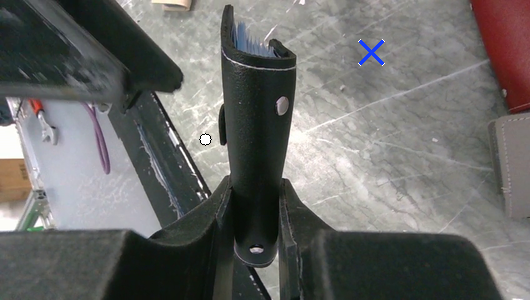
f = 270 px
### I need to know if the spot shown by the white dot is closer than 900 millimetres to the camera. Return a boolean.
True

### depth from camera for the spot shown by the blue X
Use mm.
262 millimetres.

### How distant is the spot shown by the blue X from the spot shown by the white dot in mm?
243 millimetres.

